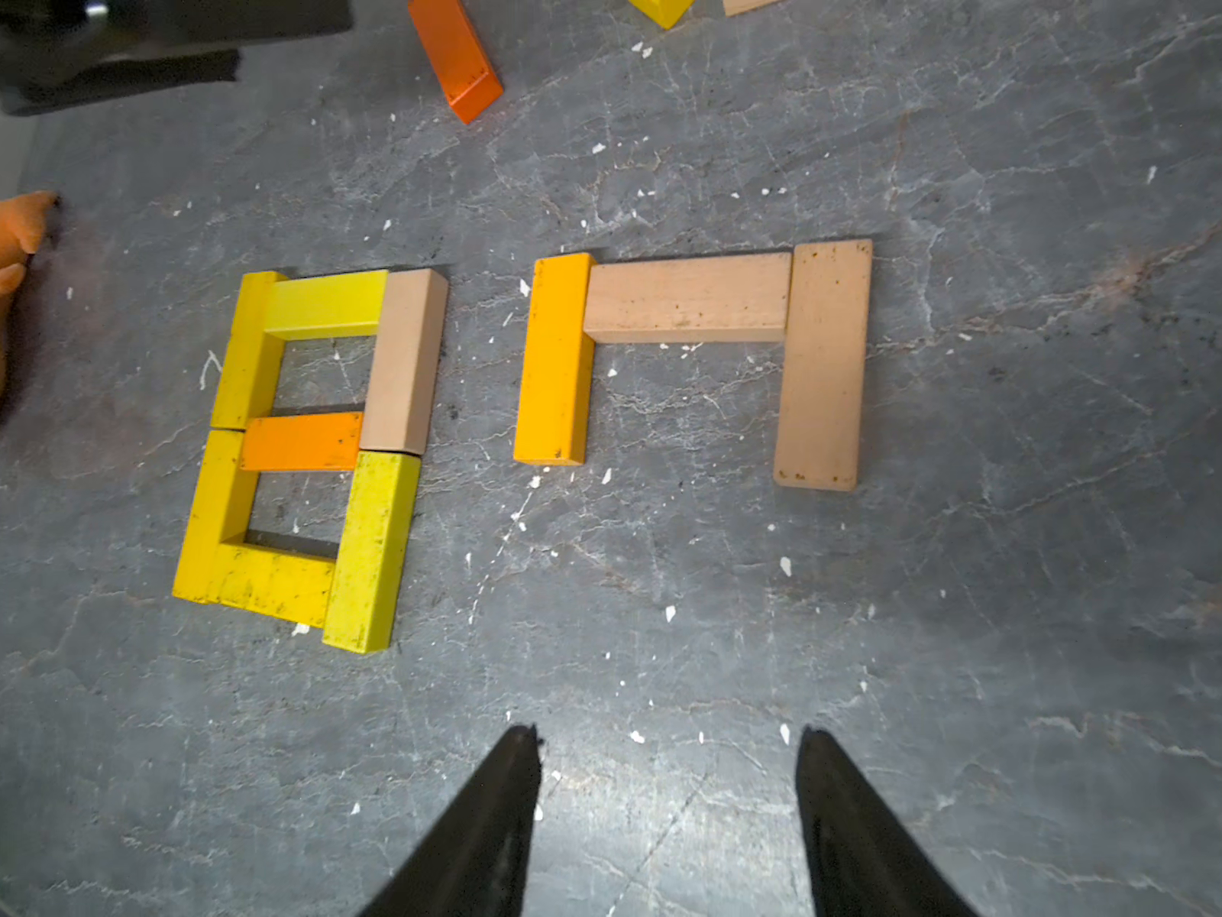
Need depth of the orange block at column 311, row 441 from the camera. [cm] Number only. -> 28
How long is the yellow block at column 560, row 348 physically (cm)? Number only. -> 9
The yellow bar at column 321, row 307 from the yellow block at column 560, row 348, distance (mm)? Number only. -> 162
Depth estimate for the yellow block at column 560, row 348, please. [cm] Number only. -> 23
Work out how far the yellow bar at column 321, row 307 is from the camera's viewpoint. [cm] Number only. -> 29
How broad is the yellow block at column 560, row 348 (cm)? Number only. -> 3
